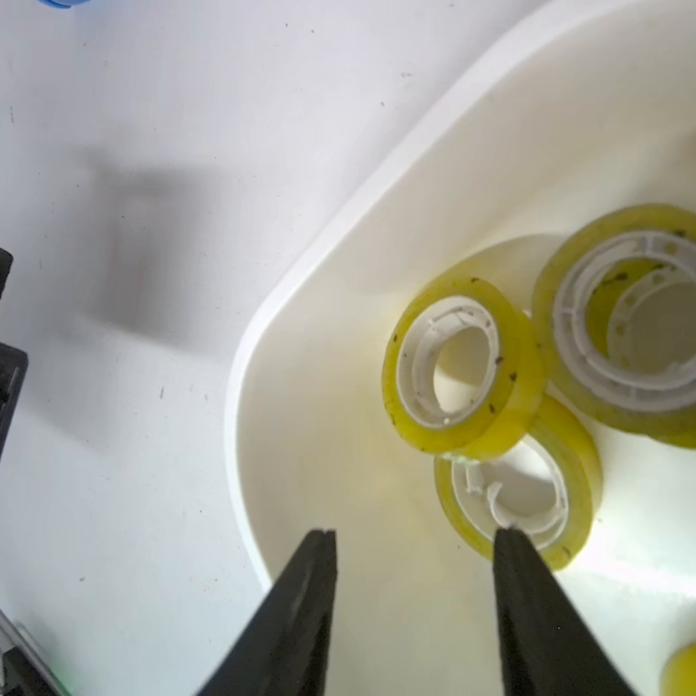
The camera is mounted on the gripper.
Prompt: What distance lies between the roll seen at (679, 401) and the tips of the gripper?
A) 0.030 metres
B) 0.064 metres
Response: B)

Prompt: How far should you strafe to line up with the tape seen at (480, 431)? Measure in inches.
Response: 0.7 inches to the right

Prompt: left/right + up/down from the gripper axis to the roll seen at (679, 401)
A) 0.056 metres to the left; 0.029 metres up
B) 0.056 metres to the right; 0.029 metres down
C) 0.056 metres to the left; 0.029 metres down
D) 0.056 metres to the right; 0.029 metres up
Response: D)

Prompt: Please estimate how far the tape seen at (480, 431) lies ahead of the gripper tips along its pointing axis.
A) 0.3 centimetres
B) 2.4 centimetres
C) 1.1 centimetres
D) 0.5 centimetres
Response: B)

